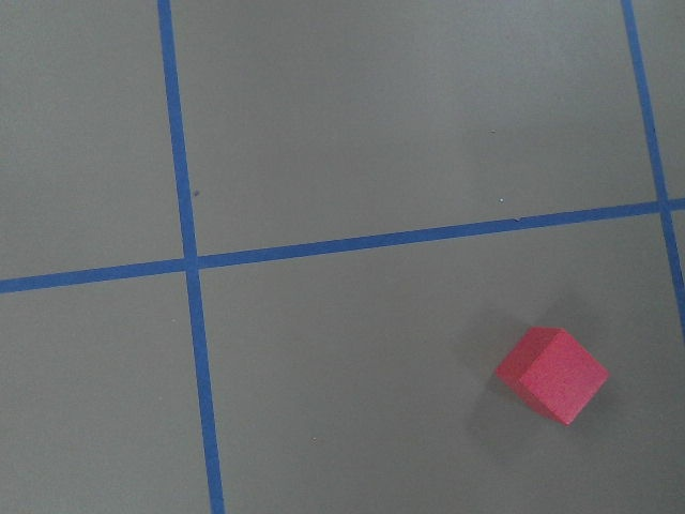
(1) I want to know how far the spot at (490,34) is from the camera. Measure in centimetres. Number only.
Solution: 42.8
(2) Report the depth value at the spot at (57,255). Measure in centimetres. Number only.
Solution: 38.2
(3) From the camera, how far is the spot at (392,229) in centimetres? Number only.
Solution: 40.7
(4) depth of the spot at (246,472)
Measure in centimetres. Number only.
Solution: 38.1
